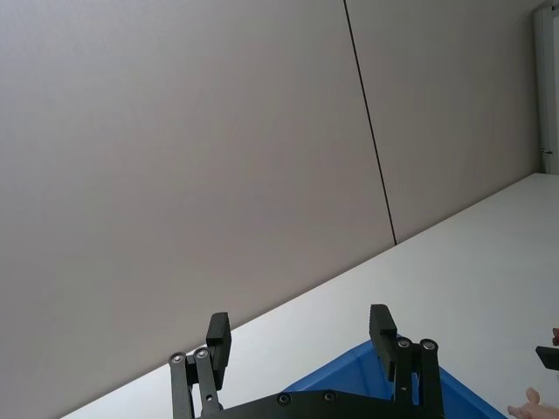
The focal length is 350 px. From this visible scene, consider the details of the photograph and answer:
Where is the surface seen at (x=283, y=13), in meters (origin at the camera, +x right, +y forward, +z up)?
(0.004, 0.521, 0.291)

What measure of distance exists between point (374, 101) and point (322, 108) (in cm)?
10.4

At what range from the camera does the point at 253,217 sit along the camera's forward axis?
55.4 centimetres

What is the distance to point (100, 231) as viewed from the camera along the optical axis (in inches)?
18.49

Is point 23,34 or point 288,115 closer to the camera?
point 23,34

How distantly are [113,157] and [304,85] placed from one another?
0.307m

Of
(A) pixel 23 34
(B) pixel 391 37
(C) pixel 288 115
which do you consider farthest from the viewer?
(B) pixel 391 37

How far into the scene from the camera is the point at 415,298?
51.9 centimetres

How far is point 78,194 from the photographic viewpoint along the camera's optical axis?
453 millimetres

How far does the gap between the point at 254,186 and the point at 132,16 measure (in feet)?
0.932

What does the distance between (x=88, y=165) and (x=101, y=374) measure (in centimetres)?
30.3

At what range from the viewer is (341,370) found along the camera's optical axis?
1.116 feet

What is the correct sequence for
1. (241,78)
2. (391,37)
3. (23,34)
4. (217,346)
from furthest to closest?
(391,37), (241,78), (23,34), (217,346)

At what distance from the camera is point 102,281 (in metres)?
0.480

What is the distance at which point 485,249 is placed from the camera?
23.11 inches

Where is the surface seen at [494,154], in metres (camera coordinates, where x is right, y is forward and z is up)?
(0.464, 0.741, 0.109)

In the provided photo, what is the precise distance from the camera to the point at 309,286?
61.8cm

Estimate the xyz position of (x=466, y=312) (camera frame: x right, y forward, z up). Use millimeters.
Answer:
(254, 466, -147)

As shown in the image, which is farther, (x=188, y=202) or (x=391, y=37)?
(x=391, y=37)

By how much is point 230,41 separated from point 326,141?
0.710ft

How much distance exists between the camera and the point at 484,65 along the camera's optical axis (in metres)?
0.686

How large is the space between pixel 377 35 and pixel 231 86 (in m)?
0.277

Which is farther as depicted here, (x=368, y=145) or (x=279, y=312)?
(x=368, y=145)
